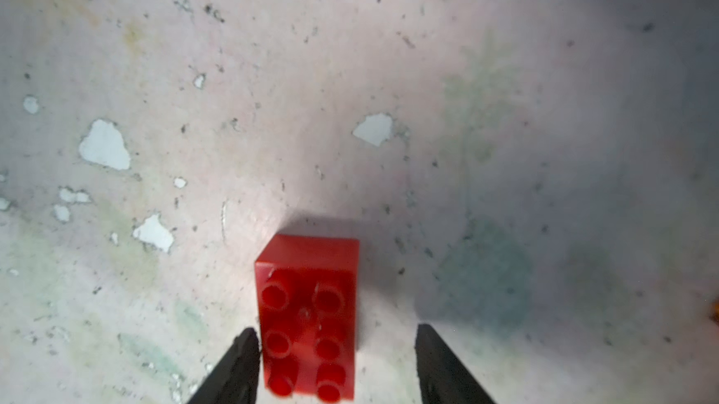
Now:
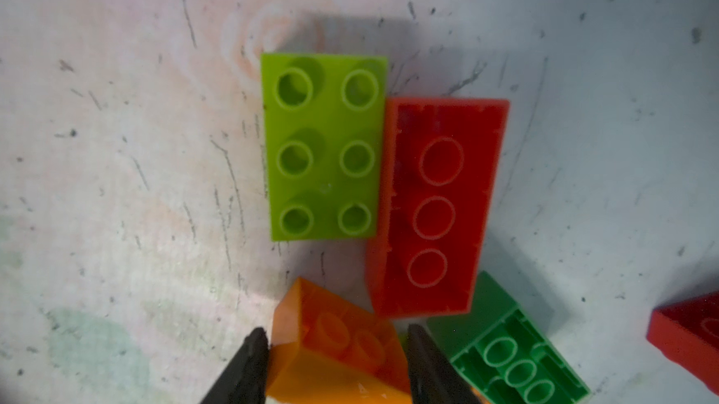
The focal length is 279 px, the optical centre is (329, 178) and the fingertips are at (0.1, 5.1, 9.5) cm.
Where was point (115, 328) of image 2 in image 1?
[523, 261]
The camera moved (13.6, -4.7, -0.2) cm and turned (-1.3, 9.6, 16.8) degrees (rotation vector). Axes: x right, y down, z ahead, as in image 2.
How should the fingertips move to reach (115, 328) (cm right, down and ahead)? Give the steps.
In image 1: (523, 261)
Lens distortion: small
Corrected for the turn = (523, 261) rotated by (1.3, -9.6, -16.8) degrees = (473, 199)
Parallax in x = 473 - 115 = 358 px
Pixels from centre = 473 - 329 = 144 px
Depth = (focal length * move right - pixels from centre * move ahead) / parallax = (279 * 13.6 - 144 * (-0.2)) / 358 = (3794.4 - (-28.8)) / 358 = 3823.2 / 358 = 10.7 cm
Right of the camera ≈ -8.3 cm
Down from the camera ≈ 5.4 cm
From the fingertips = (right, down, depth) - fingertips = (-8.3, 5.4, 10.7) - (0.1, 5.1, 9.5) = (-8.4, 0.3, 1.2) cm
Between the fingers? no
